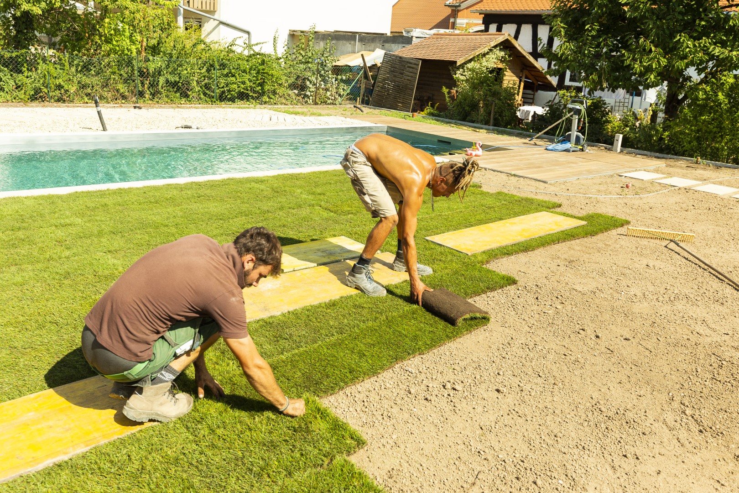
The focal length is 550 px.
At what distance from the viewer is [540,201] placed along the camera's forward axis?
343 inches

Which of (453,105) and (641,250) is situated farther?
(453,105)

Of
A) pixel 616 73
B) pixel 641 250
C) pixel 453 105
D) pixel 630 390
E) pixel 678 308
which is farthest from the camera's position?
pixel 453 105

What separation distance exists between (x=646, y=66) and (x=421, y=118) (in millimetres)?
8005

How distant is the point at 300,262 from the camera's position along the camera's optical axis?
5.46 meters

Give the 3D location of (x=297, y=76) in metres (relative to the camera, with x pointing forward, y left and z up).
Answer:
(21.55, 2.84, 6.71)

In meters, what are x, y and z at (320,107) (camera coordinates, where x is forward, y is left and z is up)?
(21.41, 1.90, 5.46)

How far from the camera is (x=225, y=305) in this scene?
2.64m

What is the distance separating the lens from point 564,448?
3197 mm

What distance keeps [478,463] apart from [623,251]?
4.57 meters

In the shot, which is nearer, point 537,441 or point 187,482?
point 187,482

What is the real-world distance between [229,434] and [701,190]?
10259 mm

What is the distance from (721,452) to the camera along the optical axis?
325 centimetres

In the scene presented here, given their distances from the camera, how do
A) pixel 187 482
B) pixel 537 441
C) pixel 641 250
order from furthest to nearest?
pixel 641 250 > pixel 537 441 > pixel 187 482

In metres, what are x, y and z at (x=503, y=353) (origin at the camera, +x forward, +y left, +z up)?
(4.21, -1.03, -0.83)

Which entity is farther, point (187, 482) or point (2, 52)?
point (2, 52)

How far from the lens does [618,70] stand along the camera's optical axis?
1439 centimetres

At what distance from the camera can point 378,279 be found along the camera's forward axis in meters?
5.30

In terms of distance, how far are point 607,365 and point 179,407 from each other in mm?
3057

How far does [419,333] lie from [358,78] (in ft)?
70.0

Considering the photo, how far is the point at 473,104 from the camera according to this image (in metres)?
19.3

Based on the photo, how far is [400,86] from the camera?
2180 cm

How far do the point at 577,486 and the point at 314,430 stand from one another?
4.76 feet
